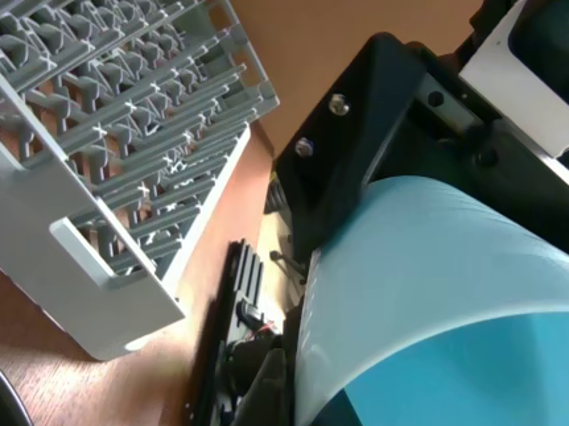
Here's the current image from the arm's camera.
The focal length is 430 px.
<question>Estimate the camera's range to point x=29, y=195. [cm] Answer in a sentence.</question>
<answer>From the viewpoint of this photo, point x=29, y=195 is 27.9 centimetres away.</answer>
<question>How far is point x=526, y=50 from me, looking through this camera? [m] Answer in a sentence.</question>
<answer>Measured from the camera, point x=526, y=50 is 0.145 metres away.</answer>
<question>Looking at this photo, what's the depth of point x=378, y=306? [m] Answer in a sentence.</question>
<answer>Measured from the camera, point x=378, y=306 is 0.076 metres away.</answer>
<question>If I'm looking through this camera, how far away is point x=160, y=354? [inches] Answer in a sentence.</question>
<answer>The distance from the camera to point x=160, y=354 is 16.8 inches.</answer>
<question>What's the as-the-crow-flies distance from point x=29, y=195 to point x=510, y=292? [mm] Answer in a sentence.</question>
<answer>Point x=29, y=195 and point x=510, y=292 are 292 millimetres apart.</answer>
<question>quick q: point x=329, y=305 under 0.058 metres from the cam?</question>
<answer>no</answer>
